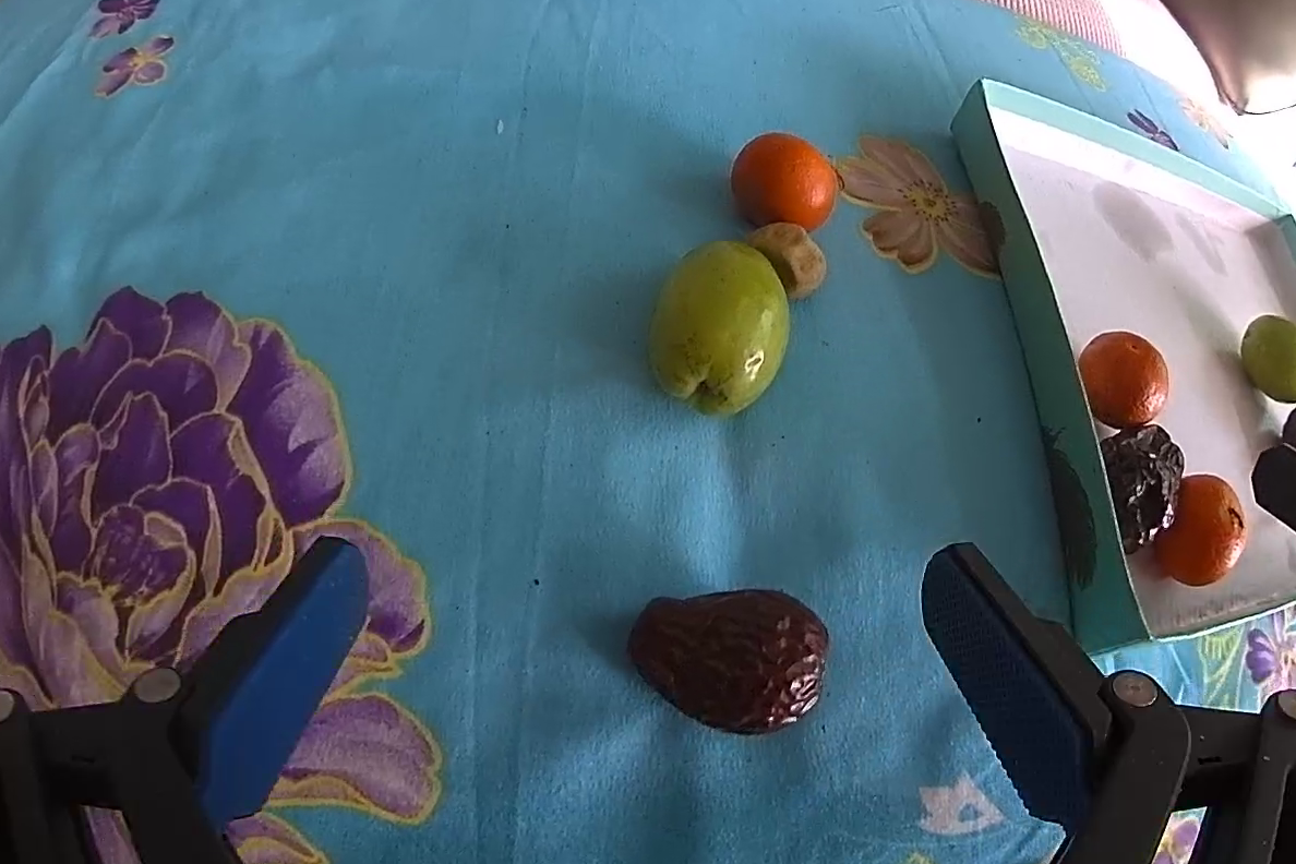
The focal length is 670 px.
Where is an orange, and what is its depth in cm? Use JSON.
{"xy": [782, 180], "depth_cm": 20.2}
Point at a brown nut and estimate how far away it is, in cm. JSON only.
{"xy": [794, 254], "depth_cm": 19.5}
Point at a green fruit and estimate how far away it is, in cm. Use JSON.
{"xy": [716, 343], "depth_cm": 16.2}
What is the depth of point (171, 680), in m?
0.063
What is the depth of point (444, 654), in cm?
13.9
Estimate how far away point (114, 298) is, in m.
0.165
